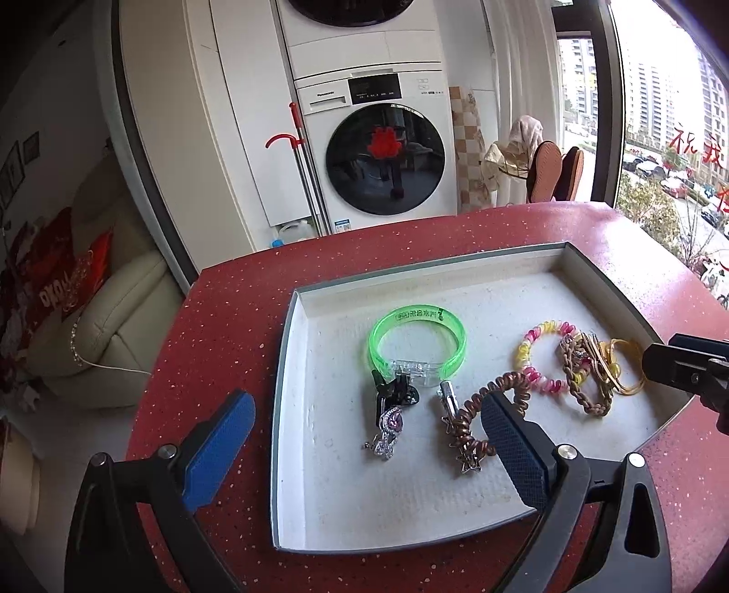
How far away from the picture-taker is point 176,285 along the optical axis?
3.202 feet

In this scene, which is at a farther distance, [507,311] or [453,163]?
[453,163]

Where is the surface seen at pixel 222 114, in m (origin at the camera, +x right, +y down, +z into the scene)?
(-0.508, -0.690, 0.703)

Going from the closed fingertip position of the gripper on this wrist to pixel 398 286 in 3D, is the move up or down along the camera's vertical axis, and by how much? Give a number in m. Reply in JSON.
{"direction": "up", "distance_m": 0.058}

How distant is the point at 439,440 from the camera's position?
160mm

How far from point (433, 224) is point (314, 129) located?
0.852m

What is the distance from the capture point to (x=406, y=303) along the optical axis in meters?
0.260

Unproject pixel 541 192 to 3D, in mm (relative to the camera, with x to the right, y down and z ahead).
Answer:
(575, -394, 739)

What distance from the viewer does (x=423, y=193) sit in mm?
1148

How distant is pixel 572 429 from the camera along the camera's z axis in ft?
0.457

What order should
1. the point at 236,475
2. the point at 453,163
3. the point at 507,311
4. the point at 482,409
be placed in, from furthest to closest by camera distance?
the point at 453,163
the point at 507,311
the point at 236,475
the point at 482,409

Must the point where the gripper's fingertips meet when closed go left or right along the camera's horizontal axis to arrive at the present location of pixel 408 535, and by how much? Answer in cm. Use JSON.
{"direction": "right", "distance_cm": 2.3}

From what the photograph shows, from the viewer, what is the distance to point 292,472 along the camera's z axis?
14.9 centimetres

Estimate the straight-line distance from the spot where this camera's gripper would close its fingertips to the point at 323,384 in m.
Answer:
0.089

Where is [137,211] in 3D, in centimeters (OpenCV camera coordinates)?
(-95.6, -41.6, 82.0)

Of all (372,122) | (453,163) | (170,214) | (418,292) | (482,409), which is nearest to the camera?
(482,409)

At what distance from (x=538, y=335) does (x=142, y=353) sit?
1.048m

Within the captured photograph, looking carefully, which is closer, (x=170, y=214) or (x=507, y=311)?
(x=507, y=311)

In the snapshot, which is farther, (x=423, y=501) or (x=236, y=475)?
(x=236, y=475)

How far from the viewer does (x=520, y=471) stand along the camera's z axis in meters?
0.070

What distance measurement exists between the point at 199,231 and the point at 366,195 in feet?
2.256

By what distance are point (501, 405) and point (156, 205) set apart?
1.093 metres

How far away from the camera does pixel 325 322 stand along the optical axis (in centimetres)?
26.1

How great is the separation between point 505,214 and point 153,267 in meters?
1.098

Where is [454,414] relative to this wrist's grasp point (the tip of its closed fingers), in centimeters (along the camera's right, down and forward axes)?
(5.5, 2.9, 3.0)

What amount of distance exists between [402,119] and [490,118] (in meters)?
0.484

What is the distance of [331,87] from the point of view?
31.77 inches
